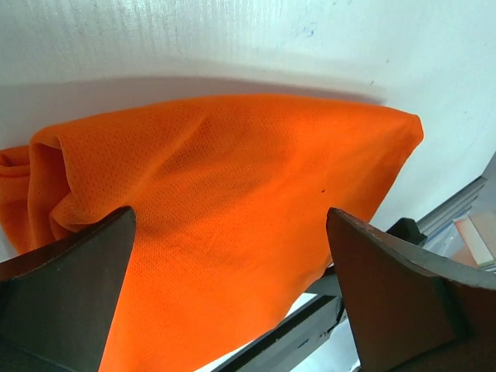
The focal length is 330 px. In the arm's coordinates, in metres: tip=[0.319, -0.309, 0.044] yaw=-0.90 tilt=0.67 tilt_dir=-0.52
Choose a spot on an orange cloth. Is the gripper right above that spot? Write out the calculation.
Orange cloth: at (231, 181)
Where the gripper would land: (214, 201)
Error right in the image ≈ 0.010 m
Error up in the image ≈ 0.008 m
Image right, in the arm's axes = (cos(yaw), sin(yaw)) = (cos(-0.90), sin(-0.90)) = (0.622, -0.783)
Image up, in the arm's axes = (-sin(yaw), cos(yaw)) = (0.783, 0.622)
Move = error right * image right + error up * image up = 0.010 * (0.622, -0.783) + 0.008 * (0.783, 0.622) = (0.012, -0.003) m
Target = tip + move = (0.319, -0.309) + (0.012, -0.003) = (0.331, -0.312) m
Distance to move = sqrt(0.012^2 + (-0.003)^2) = 0.012 m
Lined up (within 0.02 m)? 0.012 < 0.02, so yes
